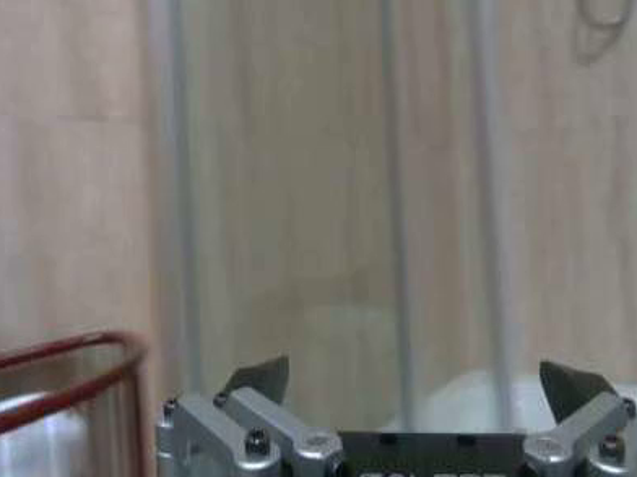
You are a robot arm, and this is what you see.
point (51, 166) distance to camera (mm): 659
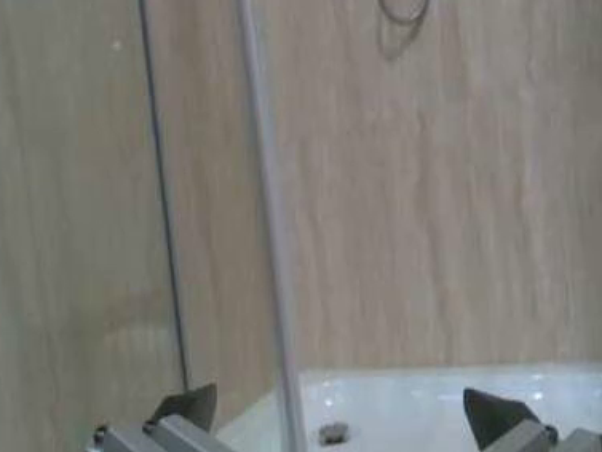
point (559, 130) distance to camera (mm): 1072
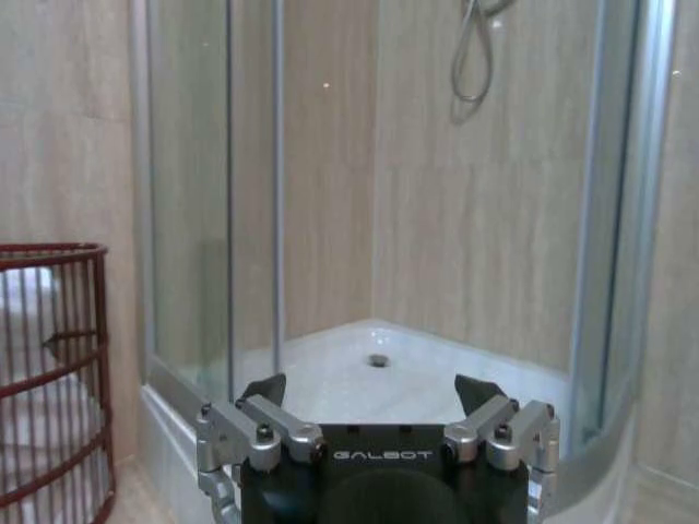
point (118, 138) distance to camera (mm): 788
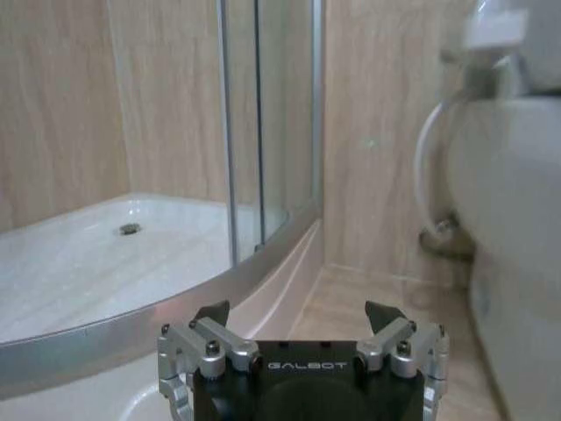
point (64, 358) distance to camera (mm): 412
